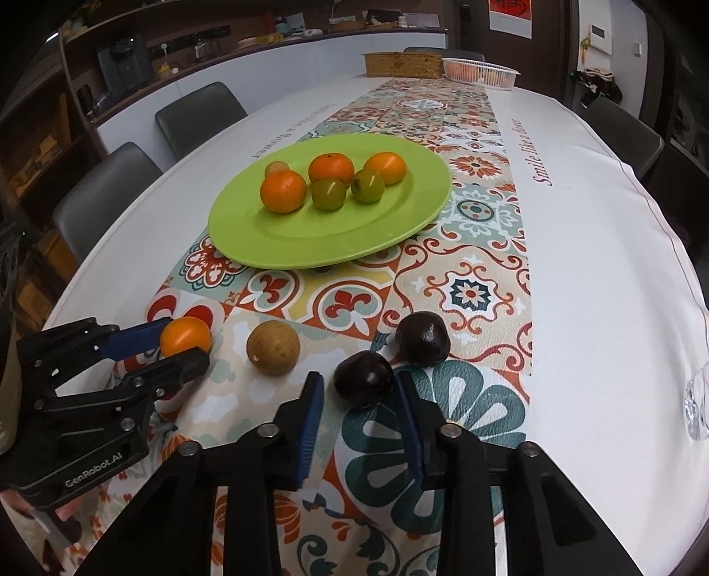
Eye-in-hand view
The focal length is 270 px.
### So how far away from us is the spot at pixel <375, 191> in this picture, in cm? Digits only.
20.1

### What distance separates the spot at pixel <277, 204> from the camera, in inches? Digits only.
8.0

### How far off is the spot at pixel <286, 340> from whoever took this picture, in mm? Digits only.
133

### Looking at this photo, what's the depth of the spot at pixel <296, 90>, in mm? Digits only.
1255

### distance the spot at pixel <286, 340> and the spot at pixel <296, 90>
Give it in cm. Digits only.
176.9

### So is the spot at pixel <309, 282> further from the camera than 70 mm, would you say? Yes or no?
yes

